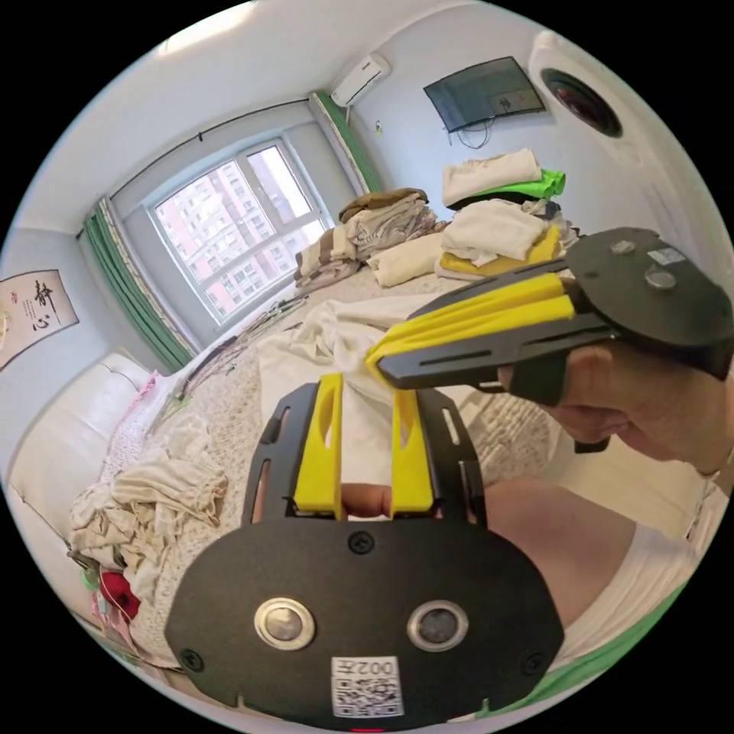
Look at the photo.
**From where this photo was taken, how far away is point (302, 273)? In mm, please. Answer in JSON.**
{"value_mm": 1137}

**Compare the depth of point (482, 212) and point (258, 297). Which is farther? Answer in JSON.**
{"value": "point (258, 297)"}

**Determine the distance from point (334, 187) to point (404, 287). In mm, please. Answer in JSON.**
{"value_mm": 2889}

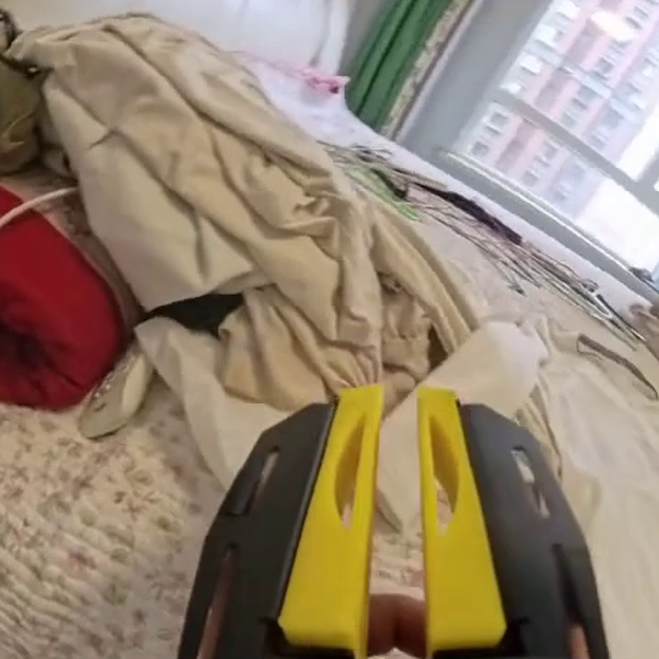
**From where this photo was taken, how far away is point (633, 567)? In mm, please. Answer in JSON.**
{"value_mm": 343}

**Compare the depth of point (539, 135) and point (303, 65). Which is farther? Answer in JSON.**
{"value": "point (539, 135)"}

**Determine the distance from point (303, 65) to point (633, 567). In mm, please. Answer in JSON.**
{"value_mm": 1859}

